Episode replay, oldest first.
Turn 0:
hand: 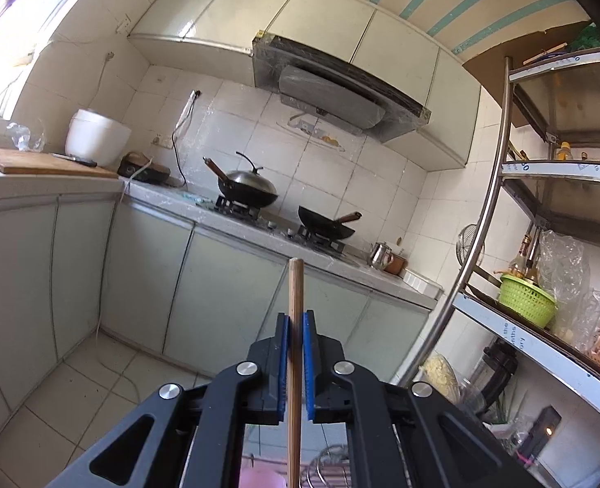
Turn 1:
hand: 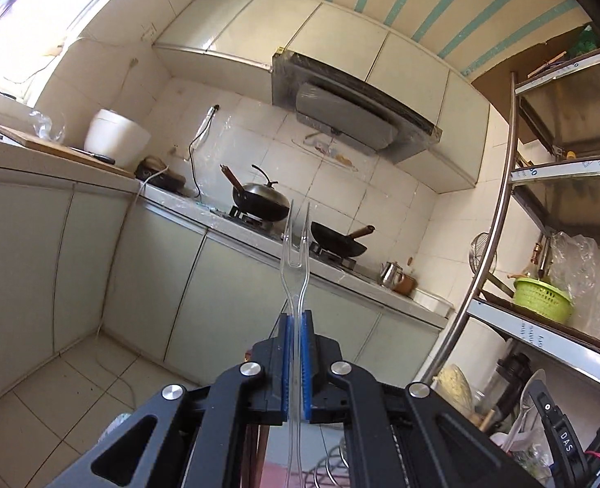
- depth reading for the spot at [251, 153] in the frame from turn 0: 1.443 metres
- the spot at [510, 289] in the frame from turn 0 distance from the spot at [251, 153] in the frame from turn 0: 1.438 metres
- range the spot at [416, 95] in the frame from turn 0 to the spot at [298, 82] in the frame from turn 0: 0.640 metres
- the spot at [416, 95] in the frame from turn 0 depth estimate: 1.092 metres
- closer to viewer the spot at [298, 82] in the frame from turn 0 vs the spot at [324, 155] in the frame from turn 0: The spot at [298, 82] in the frame from turn 0
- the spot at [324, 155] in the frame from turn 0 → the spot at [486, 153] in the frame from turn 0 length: 0.991 metres
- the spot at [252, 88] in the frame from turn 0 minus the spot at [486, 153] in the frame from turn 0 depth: 0.314 metres
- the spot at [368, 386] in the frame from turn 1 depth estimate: 0.068 metres
